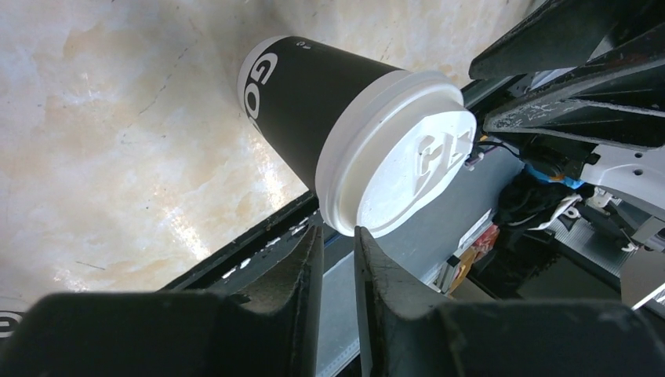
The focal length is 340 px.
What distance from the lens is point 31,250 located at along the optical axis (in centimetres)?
18.2

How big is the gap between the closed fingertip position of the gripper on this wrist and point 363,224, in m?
0.014

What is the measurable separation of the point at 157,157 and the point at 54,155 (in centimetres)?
4.8

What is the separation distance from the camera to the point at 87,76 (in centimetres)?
15.5

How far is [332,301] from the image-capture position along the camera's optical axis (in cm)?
50.0

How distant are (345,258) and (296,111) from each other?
0.312m

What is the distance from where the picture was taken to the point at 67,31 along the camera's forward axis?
14.2 centimetres

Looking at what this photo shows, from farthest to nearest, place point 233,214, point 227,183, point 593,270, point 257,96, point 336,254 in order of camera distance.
point 593,270
point 336,254
point 233,214
point 227,183
point 257,96

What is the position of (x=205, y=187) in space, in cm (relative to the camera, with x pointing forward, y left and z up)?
(23.7, 9.3, 0.1)

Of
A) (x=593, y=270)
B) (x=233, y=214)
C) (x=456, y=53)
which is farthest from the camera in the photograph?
(x=593, y=270)

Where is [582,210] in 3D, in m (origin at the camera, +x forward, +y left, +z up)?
(1.313, -0.956, -0.084)

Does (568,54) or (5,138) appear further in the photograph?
(568,54)

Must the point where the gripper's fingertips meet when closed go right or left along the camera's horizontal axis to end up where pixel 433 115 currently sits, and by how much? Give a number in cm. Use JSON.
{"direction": "right", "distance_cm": 3.8}

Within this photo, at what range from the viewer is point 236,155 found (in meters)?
0.240

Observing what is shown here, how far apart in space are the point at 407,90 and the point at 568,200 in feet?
3.022

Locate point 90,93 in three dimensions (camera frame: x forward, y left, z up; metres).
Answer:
(0.160, 0.118, 0.045)

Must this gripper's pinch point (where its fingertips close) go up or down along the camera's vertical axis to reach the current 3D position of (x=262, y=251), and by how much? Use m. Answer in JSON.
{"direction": "down", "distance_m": 0.041}

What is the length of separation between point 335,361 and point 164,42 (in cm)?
67.9

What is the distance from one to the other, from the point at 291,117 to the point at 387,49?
15.8 cm

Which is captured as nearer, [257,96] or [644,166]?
[257,96]

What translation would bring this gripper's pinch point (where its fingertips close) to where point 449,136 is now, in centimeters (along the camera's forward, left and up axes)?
(0.7, -5.2, 4.4)

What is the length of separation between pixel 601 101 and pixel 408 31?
0.586 feet

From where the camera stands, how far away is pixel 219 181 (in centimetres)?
24.2

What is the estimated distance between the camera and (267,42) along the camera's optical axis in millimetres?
200

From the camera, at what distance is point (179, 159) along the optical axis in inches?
8.31

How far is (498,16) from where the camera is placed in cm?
37.4

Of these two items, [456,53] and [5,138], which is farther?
[456,53]
